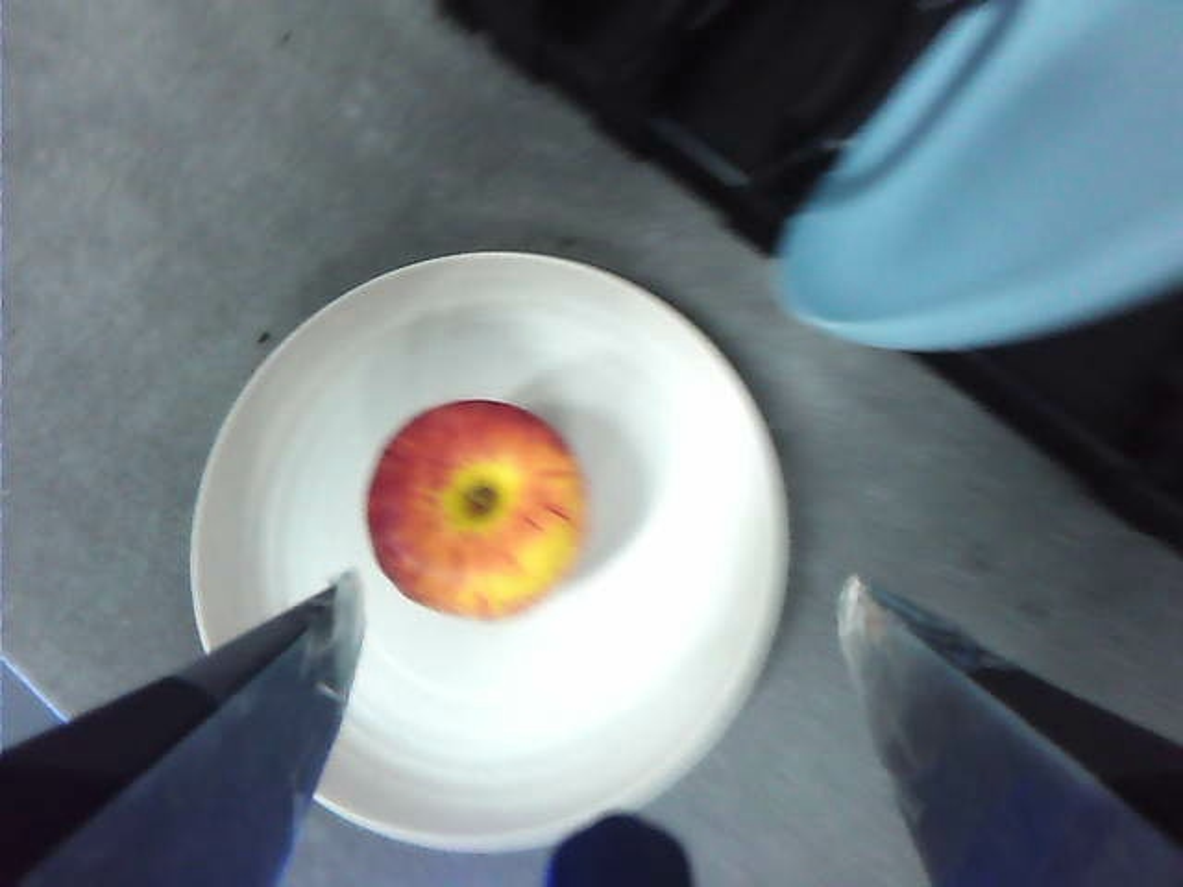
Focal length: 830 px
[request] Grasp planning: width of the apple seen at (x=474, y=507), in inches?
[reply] 2.5 inches
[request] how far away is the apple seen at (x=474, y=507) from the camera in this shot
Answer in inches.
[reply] 9.4 inches
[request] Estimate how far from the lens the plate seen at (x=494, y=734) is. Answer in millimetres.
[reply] 288 millimetres
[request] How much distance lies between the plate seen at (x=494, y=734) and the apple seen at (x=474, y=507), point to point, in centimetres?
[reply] 9.5 centimetres
